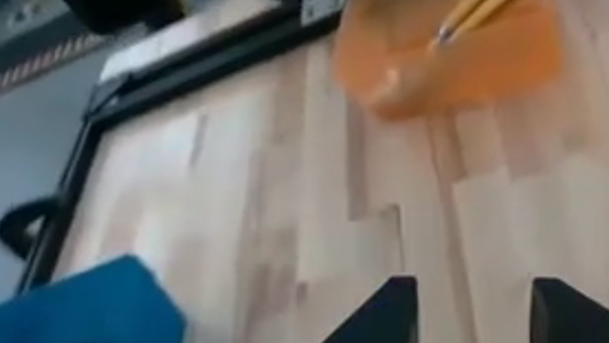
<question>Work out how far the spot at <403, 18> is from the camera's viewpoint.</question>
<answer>Approx. 67.2 cm.</answer>
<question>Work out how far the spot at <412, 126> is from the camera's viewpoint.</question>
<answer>Approx. 59.4 cm.</answer>
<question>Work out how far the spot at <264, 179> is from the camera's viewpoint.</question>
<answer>Approx. 65.2 cm.</answer>
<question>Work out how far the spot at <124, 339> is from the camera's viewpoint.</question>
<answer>Approx. 49.9 cm.</answer>
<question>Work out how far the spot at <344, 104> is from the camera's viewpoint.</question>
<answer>Approx. 66.7 cm.</answer>
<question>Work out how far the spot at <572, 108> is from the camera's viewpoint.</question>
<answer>Approx. 51.2 cm.</answer>
